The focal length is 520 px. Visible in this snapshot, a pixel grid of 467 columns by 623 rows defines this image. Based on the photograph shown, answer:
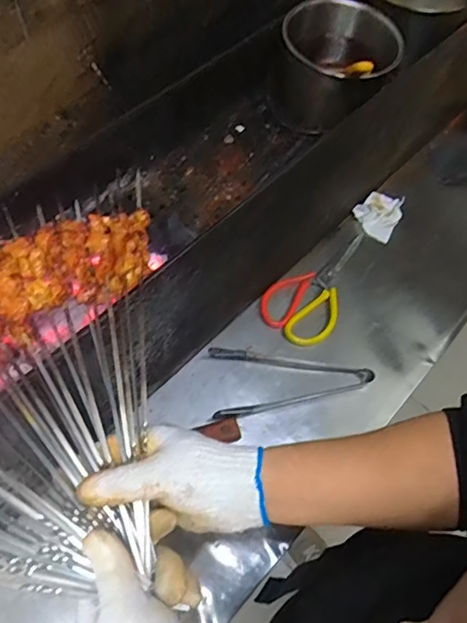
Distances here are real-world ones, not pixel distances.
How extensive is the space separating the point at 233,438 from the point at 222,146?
1.295 ft

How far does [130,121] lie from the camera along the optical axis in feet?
2.081

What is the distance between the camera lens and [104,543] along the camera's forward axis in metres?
0.383

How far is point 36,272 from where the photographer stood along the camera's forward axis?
46.3 cm

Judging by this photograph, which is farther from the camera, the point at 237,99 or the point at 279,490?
the point at 237,99

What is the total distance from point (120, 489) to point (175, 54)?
83.0 cm

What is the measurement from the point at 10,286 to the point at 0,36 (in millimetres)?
555

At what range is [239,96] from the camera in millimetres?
747

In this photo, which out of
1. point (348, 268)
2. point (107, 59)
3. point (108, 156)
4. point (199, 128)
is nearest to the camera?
point (108, 156)

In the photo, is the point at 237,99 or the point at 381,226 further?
the point at 381,226

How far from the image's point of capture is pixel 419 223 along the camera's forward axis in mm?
865

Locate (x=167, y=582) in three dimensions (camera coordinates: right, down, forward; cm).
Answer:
(-4.9, 20.1, 38.4)

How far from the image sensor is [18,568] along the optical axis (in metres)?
0.382

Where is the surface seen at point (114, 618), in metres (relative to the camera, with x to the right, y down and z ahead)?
(-0.080, 0.206, 0.349)

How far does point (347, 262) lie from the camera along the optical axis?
80.7cm

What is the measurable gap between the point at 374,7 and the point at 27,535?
0.745 meters

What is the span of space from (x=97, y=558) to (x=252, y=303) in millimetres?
459

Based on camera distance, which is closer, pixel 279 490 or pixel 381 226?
pixel 279 490

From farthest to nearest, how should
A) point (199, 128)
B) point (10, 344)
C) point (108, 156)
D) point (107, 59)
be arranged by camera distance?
point (107, 59)
point (199, 128)
point (108, 156)
point (10, 344)

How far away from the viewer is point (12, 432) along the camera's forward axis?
1.382 feet

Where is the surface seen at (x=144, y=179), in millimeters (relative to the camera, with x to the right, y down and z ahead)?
(-116, -173, 673)

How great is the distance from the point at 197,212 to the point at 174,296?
0.510 ft

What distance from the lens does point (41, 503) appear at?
0.405 m
